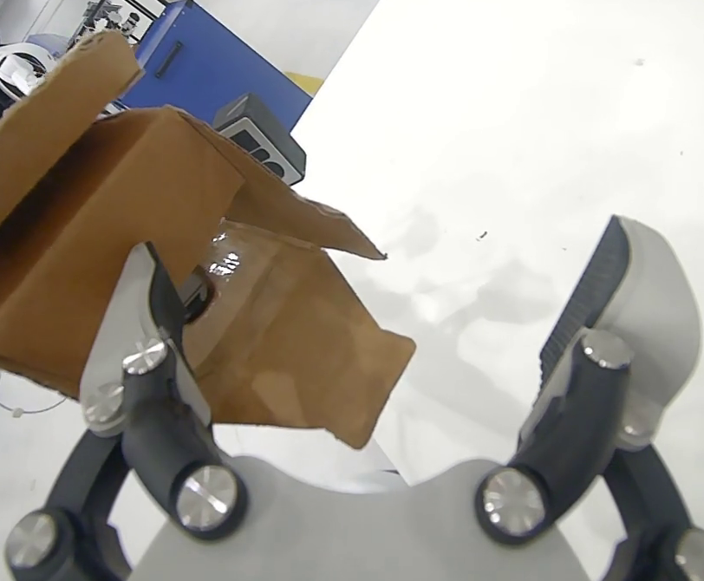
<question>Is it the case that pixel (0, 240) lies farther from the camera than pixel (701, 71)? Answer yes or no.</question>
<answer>no</answer>
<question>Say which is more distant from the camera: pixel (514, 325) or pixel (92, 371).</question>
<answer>pixel (514, 325)</answer>
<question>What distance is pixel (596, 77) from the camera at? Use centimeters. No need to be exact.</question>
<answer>36</answer>
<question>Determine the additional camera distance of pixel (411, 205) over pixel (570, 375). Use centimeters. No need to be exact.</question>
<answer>39</answer>
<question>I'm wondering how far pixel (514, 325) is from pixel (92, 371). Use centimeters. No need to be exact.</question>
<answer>31</answer>
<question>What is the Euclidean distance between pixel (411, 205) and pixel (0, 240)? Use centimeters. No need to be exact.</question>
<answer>39</answer>
